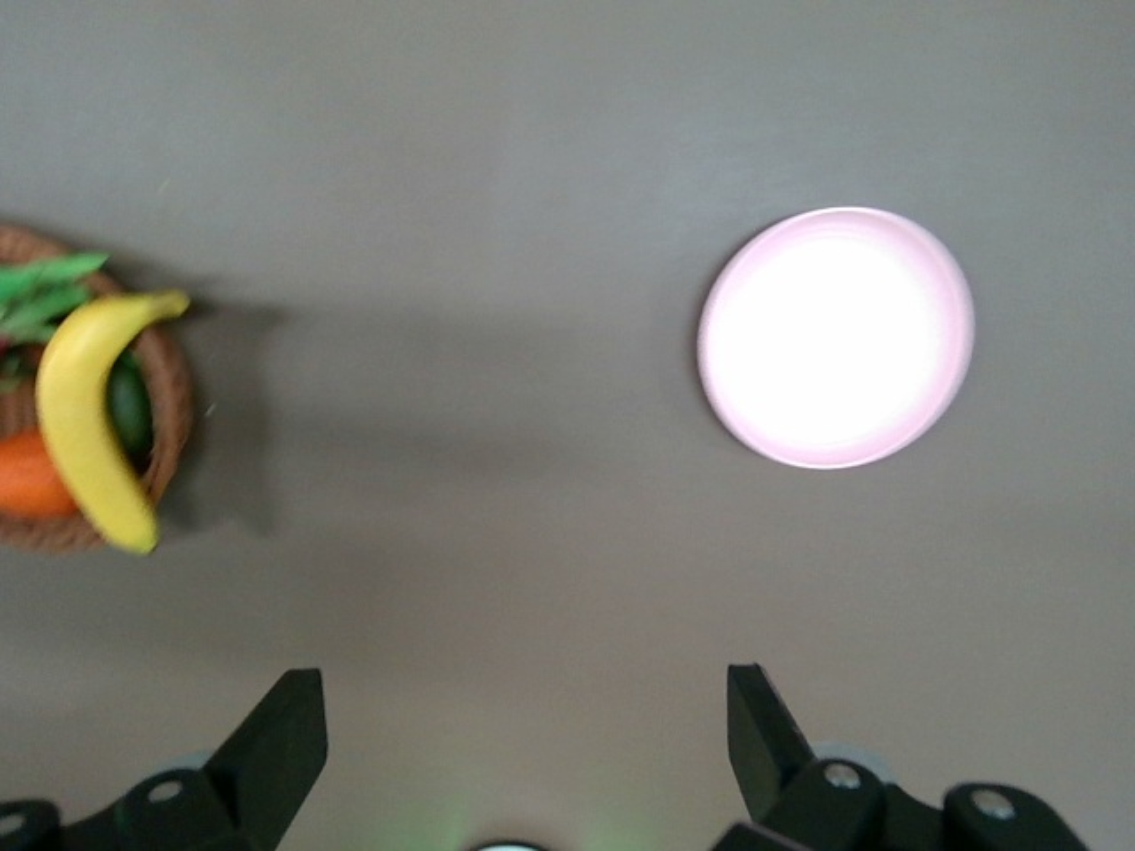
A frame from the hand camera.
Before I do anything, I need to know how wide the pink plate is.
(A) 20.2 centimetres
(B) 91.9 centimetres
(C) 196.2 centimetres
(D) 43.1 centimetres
A
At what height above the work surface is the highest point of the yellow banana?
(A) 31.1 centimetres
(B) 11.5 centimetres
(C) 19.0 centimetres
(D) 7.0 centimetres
B
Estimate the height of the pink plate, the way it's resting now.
2.1 centimetres
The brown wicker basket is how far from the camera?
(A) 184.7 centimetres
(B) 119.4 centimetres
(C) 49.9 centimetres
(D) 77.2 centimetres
C
